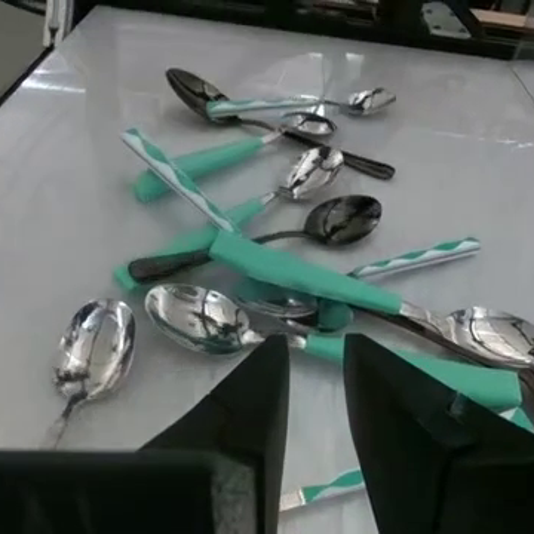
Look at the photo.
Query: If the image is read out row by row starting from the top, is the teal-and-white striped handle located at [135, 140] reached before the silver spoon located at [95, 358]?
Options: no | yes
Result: yes
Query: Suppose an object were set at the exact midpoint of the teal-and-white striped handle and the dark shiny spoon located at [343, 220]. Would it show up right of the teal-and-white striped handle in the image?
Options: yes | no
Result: yes
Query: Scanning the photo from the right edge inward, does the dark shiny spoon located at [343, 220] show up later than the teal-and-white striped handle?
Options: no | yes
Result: no
